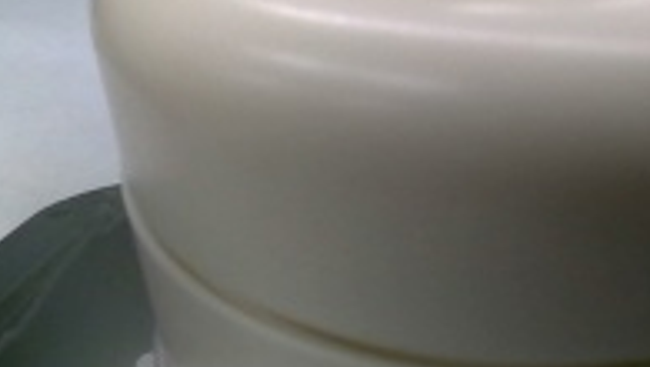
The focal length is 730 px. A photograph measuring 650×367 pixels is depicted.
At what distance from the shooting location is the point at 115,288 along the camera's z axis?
0.082 metres

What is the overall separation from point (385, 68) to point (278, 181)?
0.011 m

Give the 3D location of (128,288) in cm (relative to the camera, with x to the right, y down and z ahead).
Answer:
(-2.1, 1.2, 8.4)

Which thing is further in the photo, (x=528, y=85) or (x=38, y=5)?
(x=38, y=5)

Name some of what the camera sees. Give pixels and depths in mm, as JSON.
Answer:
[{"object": "jar", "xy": [528, 201], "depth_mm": 45}]

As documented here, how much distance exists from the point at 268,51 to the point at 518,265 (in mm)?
22

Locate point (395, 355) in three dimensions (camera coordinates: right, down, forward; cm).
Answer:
(0.5, 1.2, 5.2)

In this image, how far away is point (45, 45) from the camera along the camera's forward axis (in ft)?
1.127

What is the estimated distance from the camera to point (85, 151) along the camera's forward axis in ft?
0.862

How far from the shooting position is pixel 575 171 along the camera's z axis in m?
0.044

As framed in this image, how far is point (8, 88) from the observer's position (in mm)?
310

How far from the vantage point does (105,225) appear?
0.080 metres

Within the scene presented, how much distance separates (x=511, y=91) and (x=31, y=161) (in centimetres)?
24.3

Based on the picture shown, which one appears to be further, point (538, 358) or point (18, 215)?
point (18, 215)

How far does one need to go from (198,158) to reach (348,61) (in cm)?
1.4

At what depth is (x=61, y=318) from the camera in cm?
7.2

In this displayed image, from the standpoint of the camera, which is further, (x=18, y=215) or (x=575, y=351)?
(x=18, y=215)

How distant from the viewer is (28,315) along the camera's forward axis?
0.222ft
